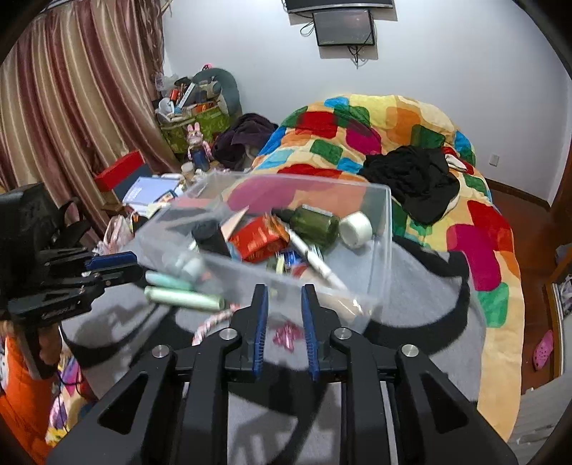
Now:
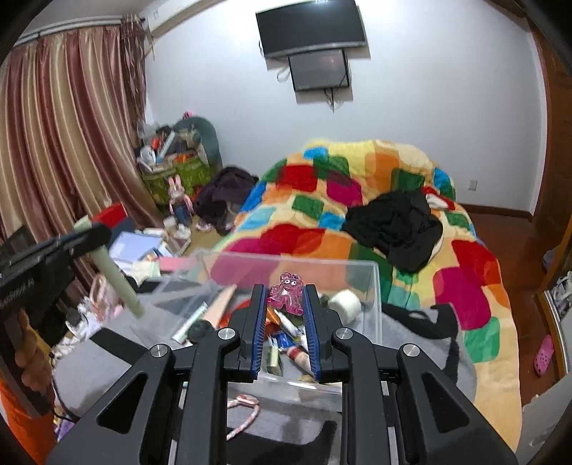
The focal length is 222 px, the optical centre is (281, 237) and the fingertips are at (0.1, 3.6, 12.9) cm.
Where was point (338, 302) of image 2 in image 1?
[349, 222]
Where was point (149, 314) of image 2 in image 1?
[161, 237]
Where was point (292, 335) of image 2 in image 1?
[300, 253]
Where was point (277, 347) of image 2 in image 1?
[283, 260]
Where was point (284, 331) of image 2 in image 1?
[293, 249]
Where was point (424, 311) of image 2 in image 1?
[436, 250]
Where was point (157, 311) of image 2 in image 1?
[169, 234]
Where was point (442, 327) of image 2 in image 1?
[453, 267]
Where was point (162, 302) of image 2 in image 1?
[175, 226]
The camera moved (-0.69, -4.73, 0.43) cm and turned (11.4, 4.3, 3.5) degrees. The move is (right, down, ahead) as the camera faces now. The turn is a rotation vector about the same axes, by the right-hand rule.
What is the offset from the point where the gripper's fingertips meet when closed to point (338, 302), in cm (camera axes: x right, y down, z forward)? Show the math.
In image 1: (349, 222)
Lens distortion: too large to triangulate
Depth by eye ≈ 24.8 cm
Right of the camera ≈ 6.8 cm
Down from the camera ≈ 7.6 cm
Offset = (right, down, depth) − fingertips = (6.8, 7.6, 24.8) − (0.1, 3.6, 12.9) = (6.7, 4.0, 11.9) cm
Between the fingers? no
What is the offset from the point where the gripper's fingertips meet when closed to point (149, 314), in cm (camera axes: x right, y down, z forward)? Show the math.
In image 1: (161, 237)
Lens distortion: too large to triangulate
Depth by eye ≈ 21.9 cm
Right of the camera ≈ -15.7 cm
Down from the camera ≈ 9.2 cm
Offset = (right, down, depth) − fingertips = (-15.7, 9.2, 21.9) − (0.1, 3.6, 12.9) = (-15.8, 5.6, 9.0) cm
Between the fingers? no
